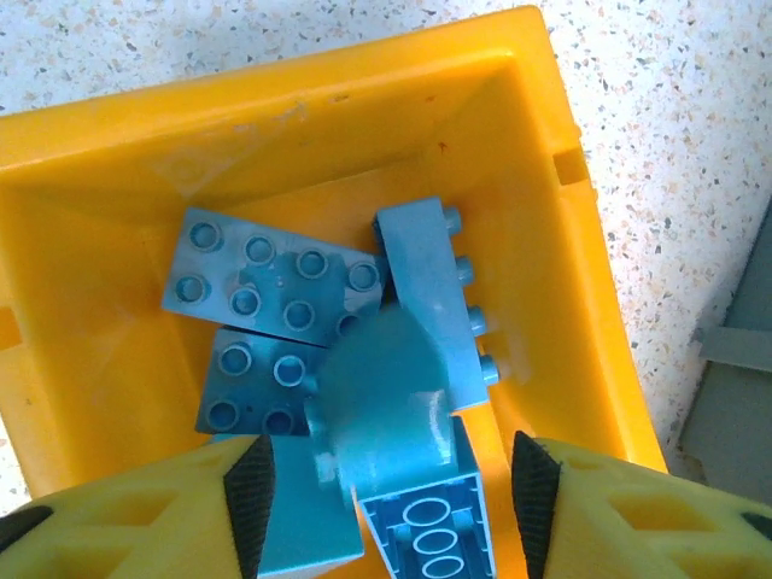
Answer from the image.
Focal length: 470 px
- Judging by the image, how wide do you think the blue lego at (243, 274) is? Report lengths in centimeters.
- Looks like 3 cm.
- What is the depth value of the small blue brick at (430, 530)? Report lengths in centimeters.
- It's roughly 12 cm from the lens.
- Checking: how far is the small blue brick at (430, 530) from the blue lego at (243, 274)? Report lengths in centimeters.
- It comes to 9 cm.
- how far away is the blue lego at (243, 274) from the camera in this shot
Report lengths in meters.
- About 0.13 m.
